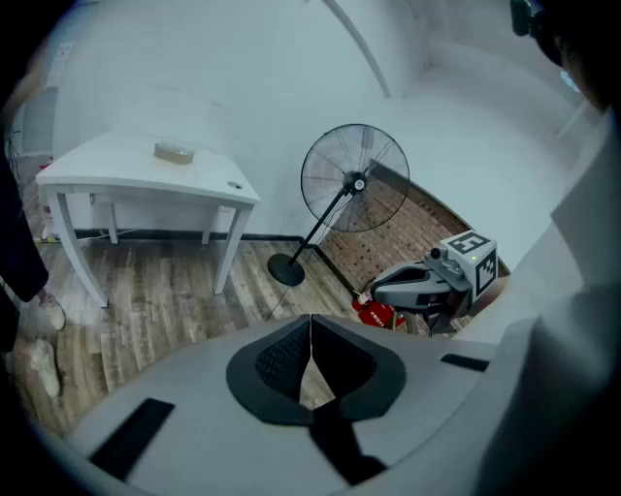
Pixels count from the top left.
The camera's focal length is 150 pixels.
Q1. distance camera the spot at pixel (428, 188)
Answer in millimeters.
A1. Approx. 1048 millimeters

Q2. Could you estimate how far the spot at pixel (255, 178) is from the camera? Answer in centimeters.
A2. Approx. 104.8 centimeters

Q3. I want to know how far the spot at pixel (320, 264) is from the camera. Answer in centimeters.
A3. Approx. 184.1 centimeters

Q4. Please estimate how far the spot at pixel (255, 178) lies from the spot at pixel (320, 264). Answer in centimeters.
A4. Approx. 123.7 centimeters

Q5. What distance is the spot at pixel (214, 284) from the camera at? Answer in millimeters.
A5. Approx. 867 millimeters

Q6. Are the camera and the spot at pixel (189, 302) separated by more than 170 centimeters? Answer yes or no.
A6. No

